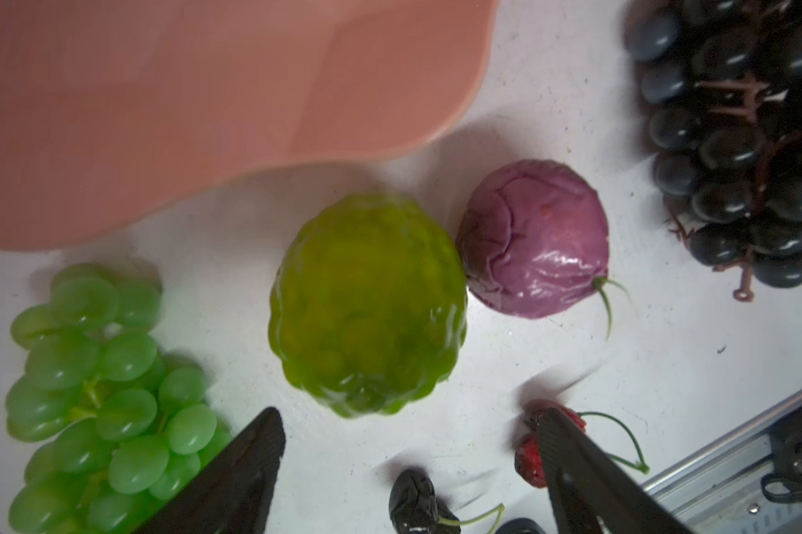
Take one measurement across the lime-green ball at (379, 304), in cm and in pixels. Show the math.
True size ≈ 6.3 cm
Endpoints: (270, 304), (465, 304)
Apparent size = 465 − 270 = 195 px
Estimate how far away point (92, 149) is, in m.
0.08
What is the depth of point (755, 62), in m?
0.12
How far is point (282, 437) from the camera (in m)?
0.10
